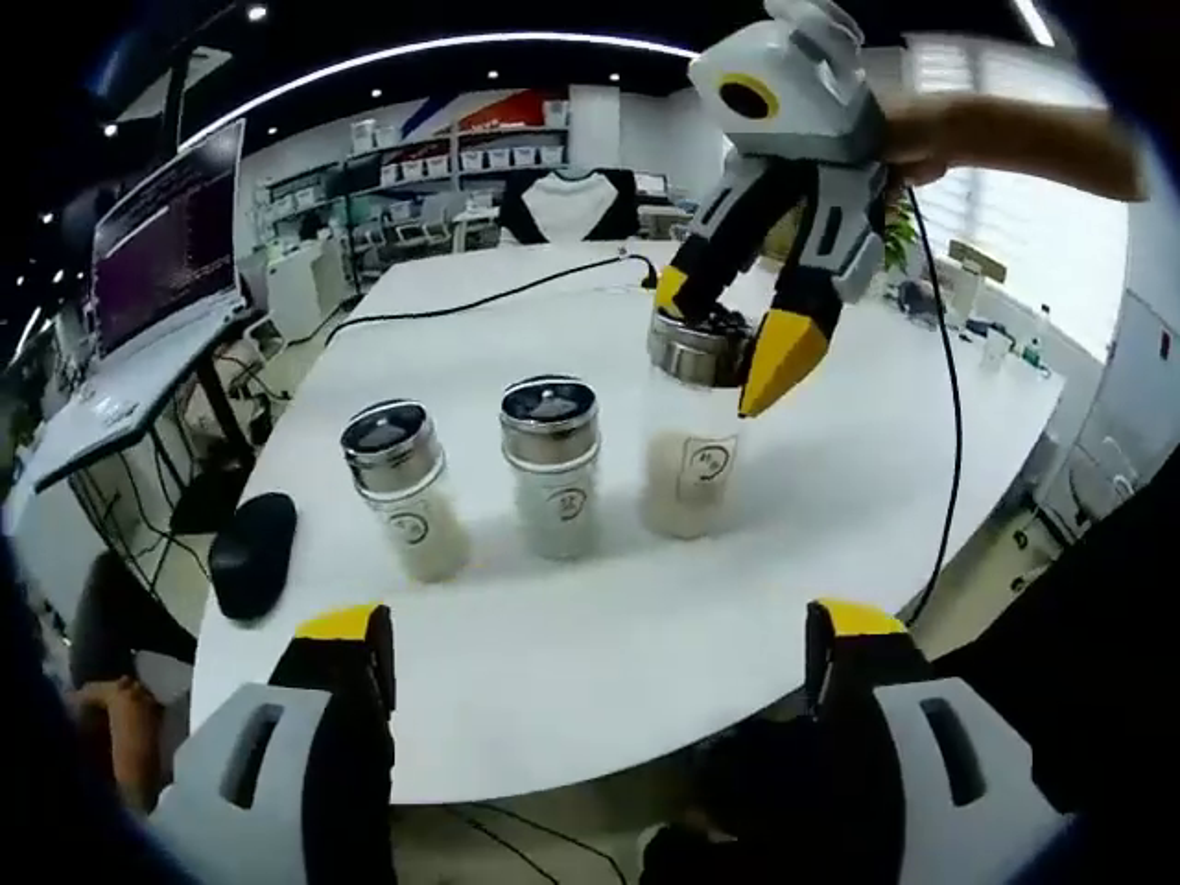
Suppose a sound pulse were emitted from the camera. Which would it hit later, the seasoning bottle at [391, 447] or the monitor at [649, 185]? the monitor
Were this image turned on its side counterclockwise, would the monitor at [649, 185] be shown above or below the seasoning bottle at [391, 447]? above
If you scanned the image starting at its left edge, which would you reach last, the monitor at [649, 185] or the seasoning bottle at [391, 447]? the monitor
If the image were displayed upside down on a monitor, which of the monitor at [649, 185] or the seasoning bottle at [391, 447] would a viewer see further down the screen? the monitor
